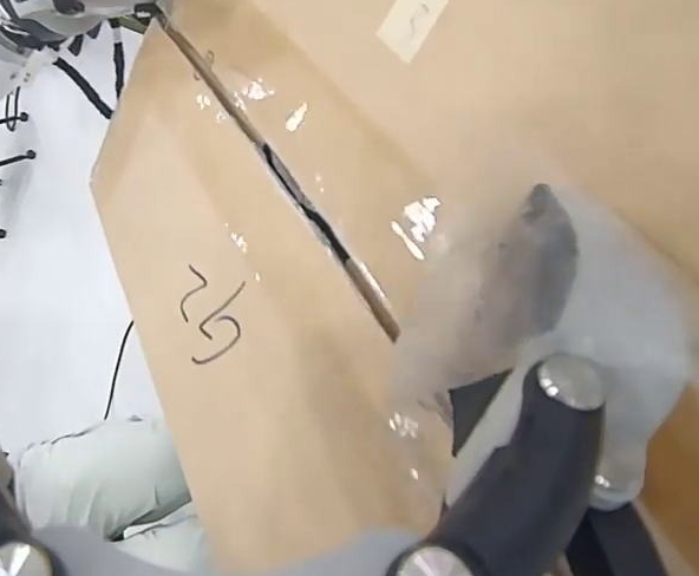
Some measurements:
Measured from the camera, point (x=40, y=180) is 99.7 inches away.
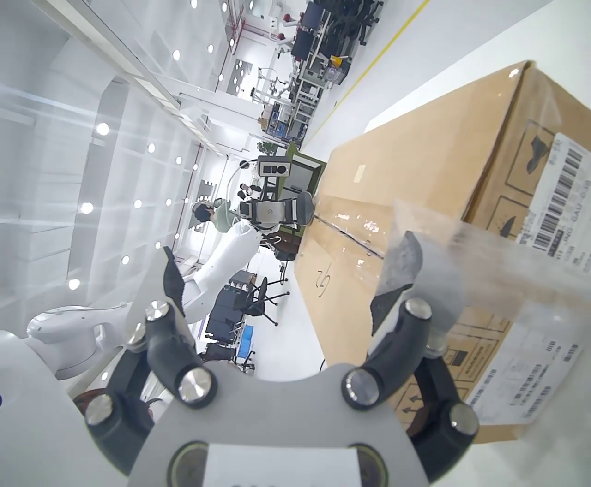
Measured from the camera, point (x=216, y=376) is 2.4 inches away.
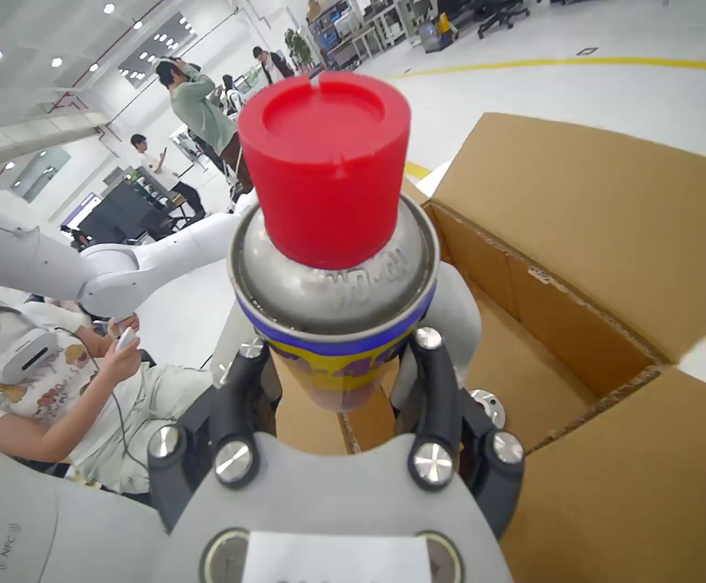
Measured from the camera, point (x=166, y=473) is 2.5 inches away.
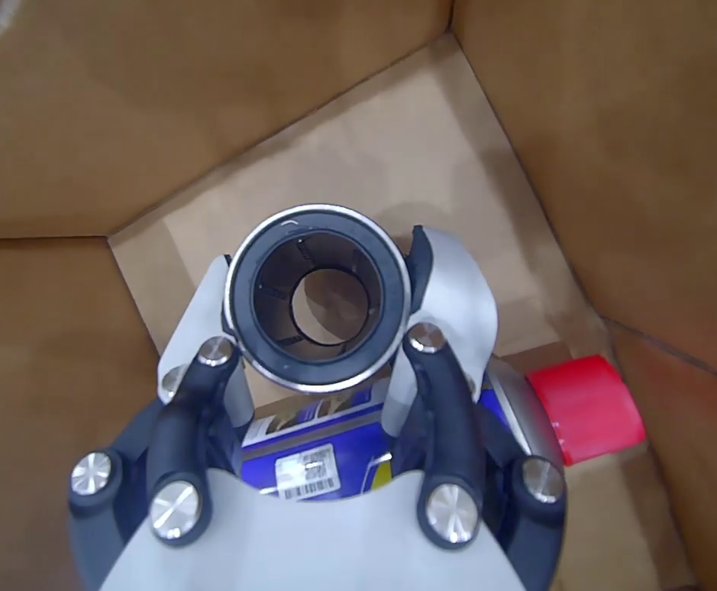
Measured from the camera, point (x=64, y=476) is 5.6 inches away.
